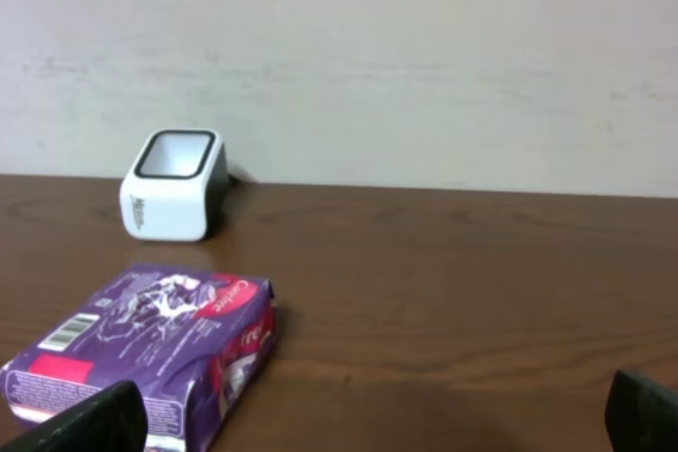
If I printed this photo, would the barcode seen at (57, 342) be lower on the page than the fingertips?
no

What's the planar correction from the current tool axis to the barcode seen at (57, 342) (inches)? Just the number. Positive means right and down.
[-7, 3]

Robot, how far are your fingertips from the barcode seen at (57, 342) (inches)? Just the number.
10

